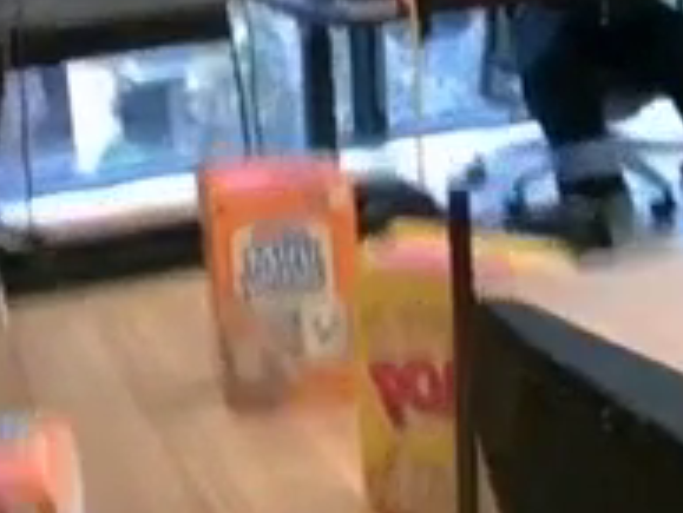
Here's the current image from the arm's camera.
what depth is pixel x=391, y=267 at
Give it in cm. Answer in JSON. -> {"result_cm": 45.8}
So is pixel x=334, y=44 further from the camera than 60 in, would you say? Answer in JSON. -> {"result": true}
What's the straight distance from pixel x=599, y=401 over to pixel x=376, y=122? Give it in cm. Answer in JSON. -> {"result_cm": 337.8}
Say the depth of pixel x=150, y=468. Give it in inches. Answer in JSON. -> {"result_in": 21.9}
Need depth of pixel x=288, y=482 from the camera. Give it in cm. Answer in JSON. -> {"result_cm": 54.2}
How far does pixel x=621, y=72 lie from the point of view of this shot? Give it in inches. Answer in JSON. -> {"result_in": 114.4}
